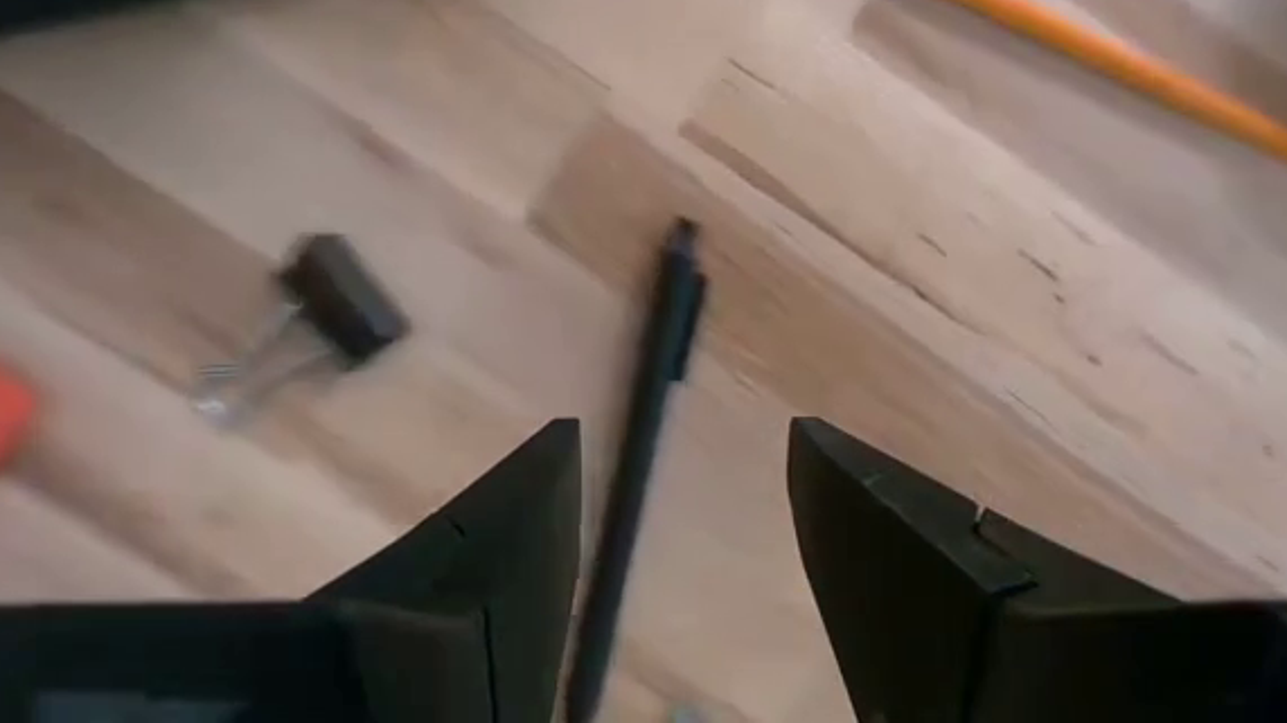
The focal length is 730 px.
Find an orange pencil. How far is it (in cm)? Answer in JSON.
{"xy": [1256, 122], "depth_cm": 20.0}
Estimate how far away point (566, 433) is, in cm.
10.0
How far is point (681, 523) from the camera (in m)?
0.198
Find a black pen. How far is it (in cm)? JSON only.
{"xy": [675, 305], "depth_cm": 19.3}
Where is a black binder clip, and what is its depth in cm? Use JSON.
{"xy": [334, 302], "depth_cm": 18.5}
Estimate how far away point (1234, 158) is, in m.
0.201
